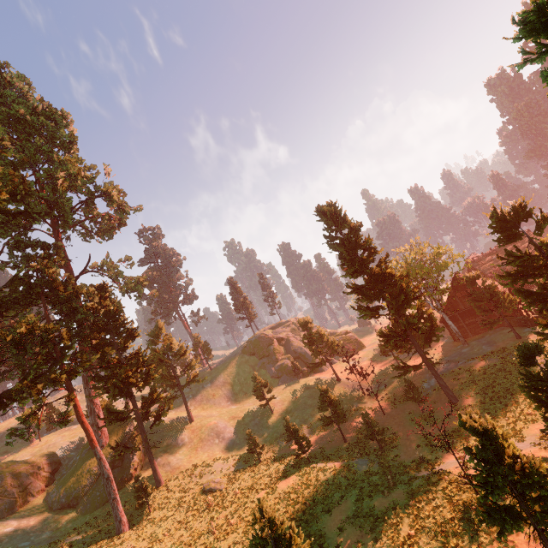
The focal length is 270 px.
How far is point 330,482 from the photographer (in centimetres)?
2186

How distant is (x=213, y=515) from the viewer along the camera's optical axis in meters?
22.4

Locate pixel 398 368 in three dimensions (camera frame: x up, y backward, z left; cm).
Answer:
(-964, -2792, -1270)

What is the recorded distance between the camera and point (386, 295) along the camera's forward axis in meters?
32.5

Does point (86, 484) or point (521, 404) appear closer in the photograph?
point (521, 404)

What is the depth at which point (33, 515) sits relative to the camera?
28.4 meters

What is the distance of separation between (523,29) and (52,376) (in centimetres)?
3385

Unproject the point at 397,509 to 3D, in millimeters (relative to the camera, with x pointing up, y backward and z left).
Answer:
(-14690, -17062, -7705)

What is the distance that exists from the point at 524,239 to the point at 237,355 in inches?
2340

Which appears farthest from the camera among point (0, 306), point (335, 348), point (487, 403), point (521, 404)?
point (335, 348)

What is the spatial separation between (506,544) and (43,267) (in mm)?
40429

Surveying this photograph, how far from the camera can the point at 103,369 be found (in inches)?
1178

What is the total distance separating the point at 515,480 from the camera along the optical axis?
36.8ft

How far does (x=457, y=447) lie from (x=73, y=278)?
39601mm

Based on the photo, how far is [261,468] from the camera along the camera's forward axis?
92.9ft

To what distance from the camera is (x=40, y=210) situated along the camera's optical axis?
30.9m

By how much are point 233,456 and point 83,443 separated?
24.2 meters

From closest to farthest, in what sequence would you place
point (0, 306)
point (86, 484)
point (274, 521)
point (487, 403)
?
point (274, 521) < point (487, 403) < point (0, 306) < point (86, 484)

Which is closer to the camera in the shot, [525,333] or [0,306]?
[0,306]

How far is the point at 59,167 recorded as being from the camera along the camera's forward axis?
34.5m

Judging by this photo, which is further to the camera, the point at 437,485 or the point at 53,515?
the point at 53,515

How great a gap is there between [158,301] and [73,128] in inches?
1566

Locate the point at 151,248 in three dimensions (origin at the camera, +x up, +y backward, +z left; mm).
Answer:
(6879, -74625, 33231)
